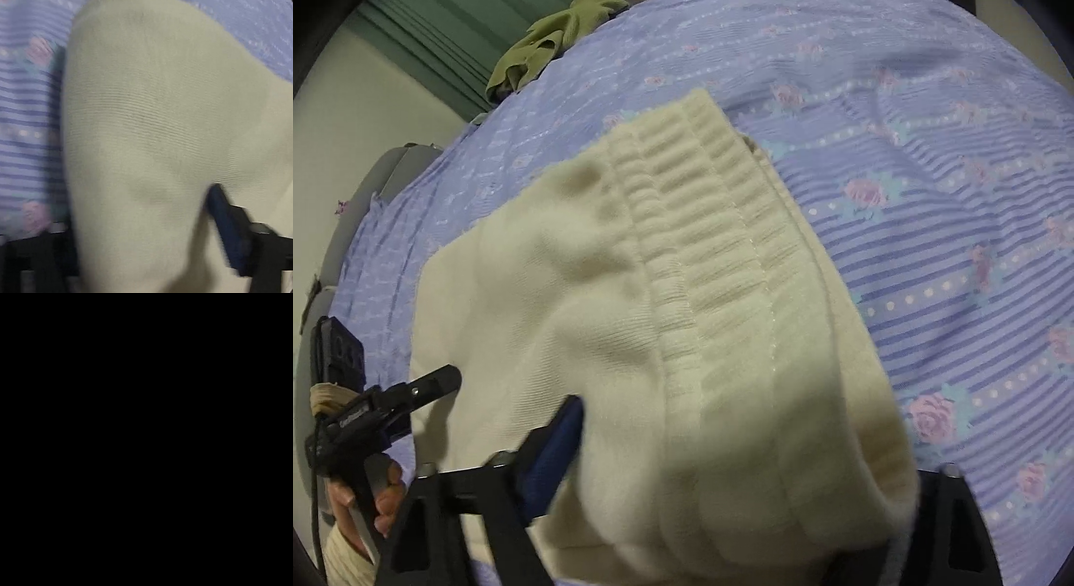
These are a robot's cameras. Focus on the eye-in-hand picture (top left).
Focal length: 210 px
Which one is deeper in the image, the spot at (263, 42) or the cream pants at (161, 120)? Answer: the spot at (263, 42)
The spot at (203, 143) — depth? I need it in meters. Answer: 0.099 meters
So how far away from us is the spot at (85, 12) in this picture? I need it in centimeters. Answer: 8.5 centimeters
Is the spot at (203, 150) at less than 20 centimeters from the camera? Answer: yes
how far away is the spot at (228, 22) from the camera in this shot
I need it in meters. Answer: 0.210 meters
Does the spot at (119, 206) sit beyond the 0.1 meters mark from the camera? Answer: no
